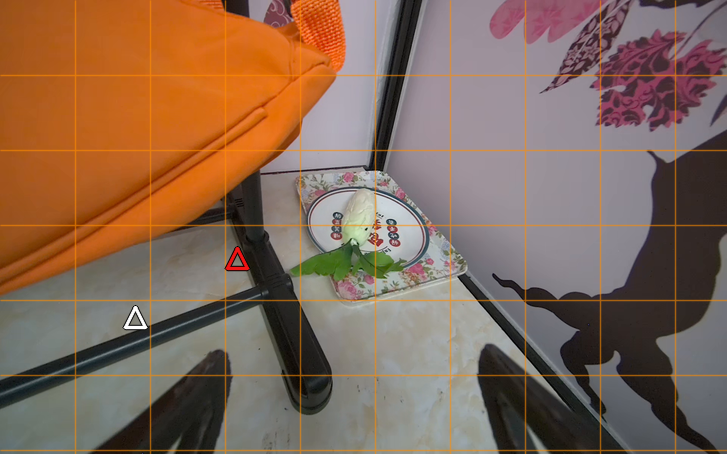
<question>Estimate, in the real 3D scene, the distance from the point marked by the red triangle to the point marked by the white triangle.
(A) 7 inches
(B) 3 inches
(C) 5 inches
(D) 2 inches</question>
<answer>C</answer>
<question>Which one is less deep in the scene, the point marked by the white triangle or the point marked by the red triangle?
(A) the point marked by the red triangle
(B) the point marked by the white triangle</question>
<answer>B</answer>
